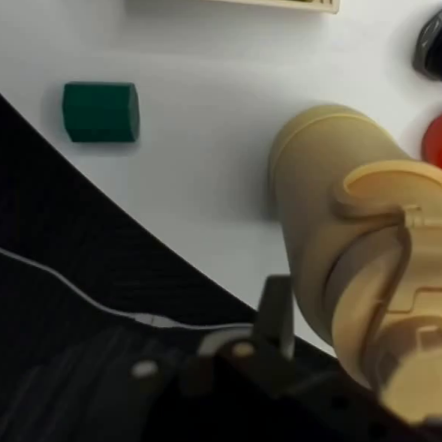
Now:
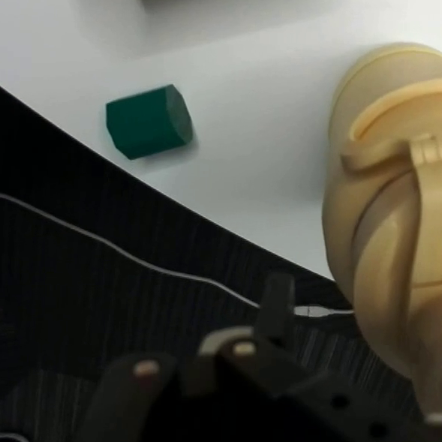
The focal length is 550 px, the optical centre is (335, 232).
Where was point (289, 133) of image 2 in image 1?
[229, 155]
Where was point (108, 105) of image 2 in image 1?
[67, 85]
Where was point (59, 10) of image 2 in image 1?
out of view
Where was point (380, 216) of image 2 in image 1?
[368, 256]
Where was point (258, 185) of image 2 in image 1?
[187, 194]
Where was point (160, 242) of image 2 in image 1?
[4, 218]
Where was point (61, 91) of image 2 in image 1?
[13, 58]
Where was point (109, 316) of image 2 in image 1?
out of view
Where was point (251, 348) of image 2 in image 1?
on the gripper
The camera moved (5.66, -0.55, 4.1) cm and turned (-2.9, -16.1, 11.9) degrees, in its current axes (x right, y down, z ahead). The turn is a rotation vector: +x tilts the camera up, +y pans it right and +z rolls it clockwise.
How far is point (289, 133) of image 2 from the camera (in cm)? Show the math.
Same point in image 1: (229, 155)
Lens distortion: small
With the camera's turn undone = (229, 155) rotated by (2.9, 16.1, -11.9) degrees = (367, 135)
Disparity in x = 367 - 289 = 78 px
Pixels from centre = 367 - 335 = 32 px
Depth = (focal length * move right - pixels from centre * move ahead) / disparity = (550 * 5.66 - 32 * 4.1) / 78 = (3113 - 131.2) / 78 = 2981.8 / 78 = 38.2 cm
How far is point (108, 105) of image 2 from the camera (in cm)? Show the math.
Same point in image 1: (67, 85)
Lens distortion: small
With the camera's turn undone = (67, 85) rotated by (2.9, 16.1, -11.9) degrees = (212, 109)
Disparity in x = 212 - 108 = 104 px
Pixels from centre = 212 - 335 = -123 px
Depth = (focal length * move right - pixels from centre * move ahead) / disparity = (550 * 5.66 - (-123) * 4.1) / 104 = (3113 - (-504.3)) / 104 = 3617.3 / 104 = 34.8 cm
